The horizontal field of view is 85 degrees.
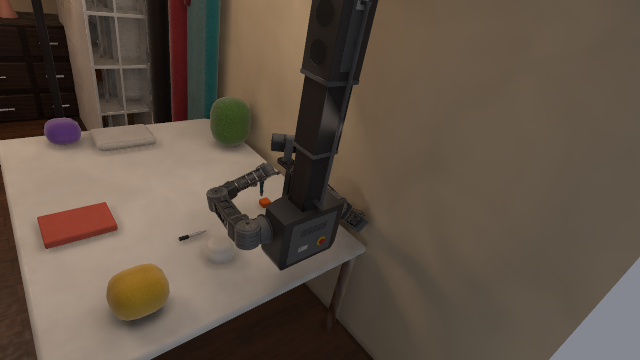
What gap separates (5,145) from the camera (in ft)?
7.34

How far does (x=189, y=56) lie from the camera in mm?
3091

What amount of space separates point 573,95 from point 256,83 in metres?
2.04

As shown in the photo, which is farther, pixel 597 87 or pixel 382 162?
pixel 382 162

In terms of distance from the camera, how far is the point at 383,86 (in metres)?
1.78

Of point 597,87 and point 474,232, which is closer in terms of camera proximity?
point 597,87

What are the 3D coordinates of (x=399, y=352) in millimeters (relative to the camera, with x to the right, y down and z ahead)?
(475, 1030, 2101)

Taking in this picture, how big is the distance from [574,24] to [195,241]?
1.83 metres

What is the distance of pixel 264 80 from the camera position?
8.438ft

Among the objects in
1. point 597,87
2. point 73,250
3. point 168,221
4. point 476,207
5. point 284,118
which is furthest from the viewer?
point 284,118

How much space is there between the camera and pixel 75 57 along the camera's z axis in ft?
12.00

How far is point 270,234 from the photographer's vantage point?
1.46m

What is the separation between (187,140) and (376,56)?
1657mm

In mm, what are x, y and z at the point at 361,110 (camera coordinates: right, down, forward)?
(227, -380, 1923)

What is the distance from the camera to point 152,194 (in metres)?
2.09

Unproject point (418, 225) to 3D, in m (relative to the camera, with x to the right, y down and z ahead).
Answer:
(0.503, 0.232, 1.796)

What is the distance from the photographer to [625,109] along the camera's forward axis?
43.20 inches

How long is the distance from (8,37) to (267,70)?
3007 mm

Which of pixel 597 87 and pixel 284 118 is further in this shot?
pixel 284 118

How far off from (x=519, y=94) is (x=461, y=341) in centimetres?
120.2

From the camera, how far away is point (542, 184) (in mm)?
1320

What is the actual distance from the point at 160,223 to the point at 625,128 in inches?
79.67

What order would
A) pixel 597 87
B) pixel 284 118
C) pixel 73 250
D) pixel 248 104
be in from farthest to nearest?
1. pixel 248 104
2. pixel 284 118
3. pixel 73 250
4. pixel 597 87
